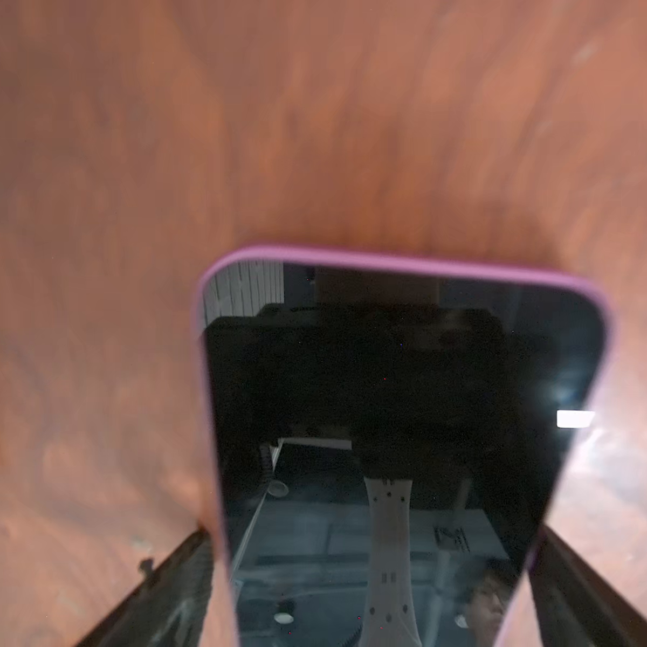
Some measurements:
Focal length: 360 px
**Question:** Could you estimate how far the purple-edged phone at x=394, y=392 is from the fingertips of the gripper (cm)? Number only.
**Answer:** 4.4

